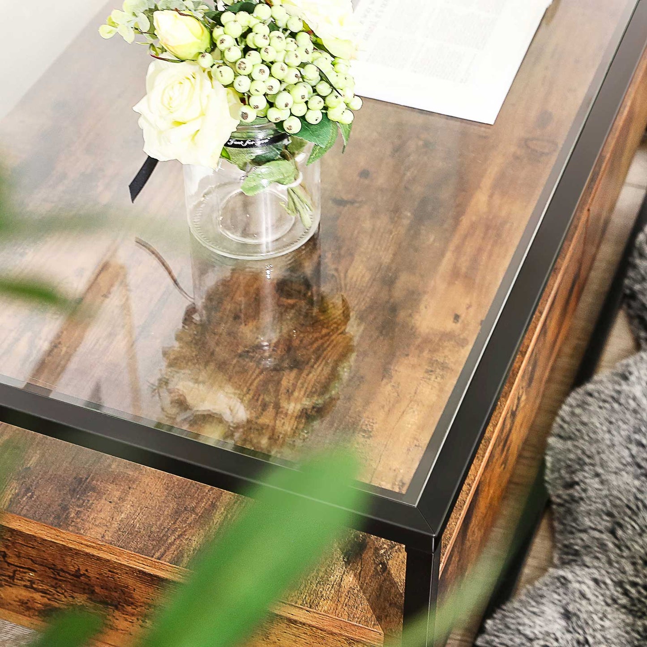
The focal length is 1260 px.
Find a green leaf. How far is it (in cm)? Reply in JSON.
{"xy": [268, 176], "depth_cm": 90.7}
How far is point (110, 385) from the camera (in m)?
0.908
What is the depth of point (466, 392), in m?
0.892
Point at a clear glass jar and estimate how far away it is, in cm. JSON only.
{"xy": [259, 210], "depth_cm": 100.0}
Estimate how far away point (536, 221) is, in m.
1.017
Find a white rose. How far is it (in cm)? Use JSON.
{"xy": [186, 114], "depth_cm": 82.6}
